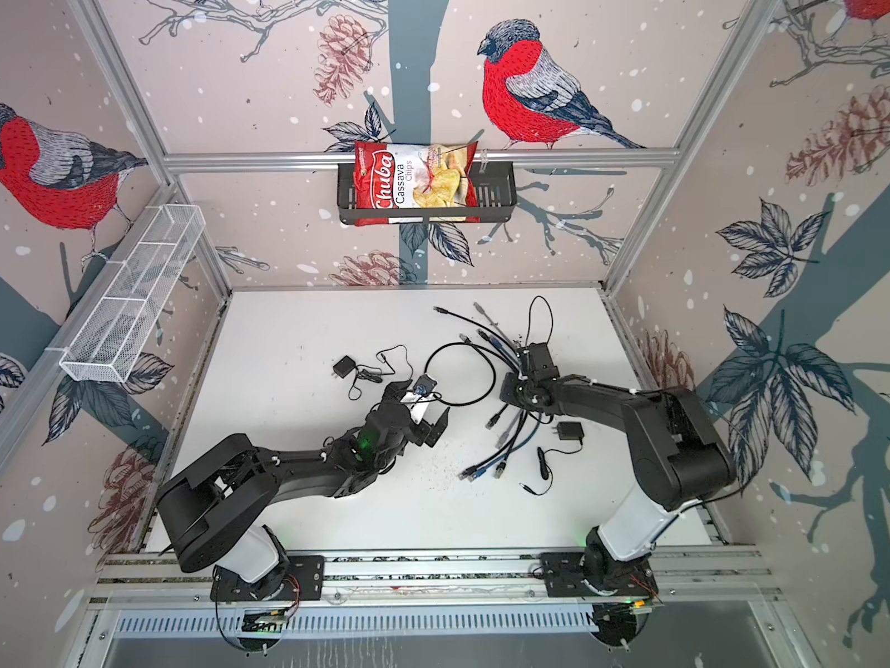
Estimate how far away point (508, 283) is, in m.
1.30
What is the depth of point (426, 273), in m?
1.28
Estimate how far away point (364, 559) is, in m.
0.78
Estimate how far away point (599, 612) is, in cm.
71.2
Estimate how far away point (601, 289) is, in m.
1.27
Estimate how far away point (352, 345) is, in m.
1.09
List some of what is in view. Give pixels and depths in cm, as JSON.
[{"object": "red cassava chips bag", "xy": [387, 175], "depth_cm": 90.9}, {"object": "black power adapter", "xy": [344, 366], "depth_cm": 104.0}, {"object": "short black cable with plug", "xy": [545, 470], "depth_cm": 86.5}]
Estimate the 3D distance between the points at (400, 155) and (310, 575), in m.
0.86
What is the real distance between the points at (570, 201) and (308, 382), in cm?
84.5
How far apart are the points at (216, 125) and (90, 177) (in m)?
0.29
